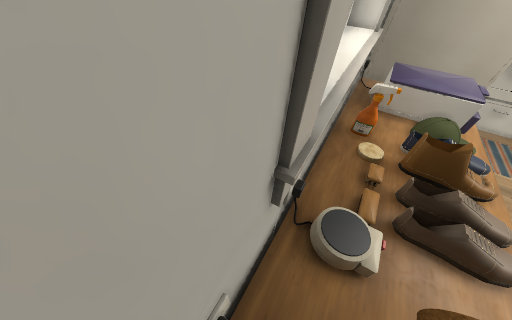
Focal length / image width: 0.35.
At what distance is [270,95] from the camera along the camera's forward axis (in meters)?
0.157

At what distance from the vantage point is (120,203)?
7.4 centimetres

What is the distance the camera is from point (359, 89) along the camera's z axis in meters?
1.181

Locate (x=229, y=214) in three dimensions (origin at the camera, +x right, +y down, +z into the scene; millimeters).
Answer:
(-26, 53, 187)

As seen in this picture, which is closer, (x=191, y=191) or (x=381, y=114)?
(x=191, y=191)

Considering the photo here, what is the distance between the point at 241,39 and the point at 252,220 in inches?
9.43

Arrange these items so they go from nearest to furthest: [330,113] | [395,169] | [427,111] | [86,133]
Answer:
[86,133]
[330,113]
[395,169]
[427,111]

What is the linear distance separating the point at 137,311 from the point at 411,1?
5.334 ft

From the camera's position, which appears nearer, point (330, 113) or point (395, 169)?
point (330, 113)

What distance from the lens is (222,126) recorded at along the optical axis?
0.375 ft

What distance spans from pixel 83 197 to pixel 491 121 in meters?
3.575

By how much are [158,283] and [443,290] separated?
64.8 cm

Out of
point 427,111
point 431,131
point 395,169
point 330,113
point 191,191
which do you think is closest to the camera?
point 191,191

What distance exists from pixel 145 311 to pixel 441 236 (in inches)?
25.43

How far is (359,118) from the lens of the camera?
2.673 ft

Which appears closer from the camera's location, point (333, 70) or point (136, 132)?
point (136, 132)

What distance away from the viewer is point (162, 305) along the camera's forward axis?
14.0 cm

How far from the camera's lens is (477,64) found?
3.489 feet

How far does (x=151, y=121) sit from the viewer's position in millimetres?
72

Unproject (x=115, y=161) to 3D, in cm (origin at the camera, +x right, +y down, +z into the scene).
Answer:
(-4.8, 0.1, 6.6)

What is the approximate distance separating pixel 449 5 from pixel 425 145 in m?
0.945

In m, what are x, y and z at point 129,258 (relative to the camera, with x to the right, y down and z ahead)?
(-0.060, 0.047, 0.091)

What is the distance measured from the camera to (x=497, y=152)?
2.061m
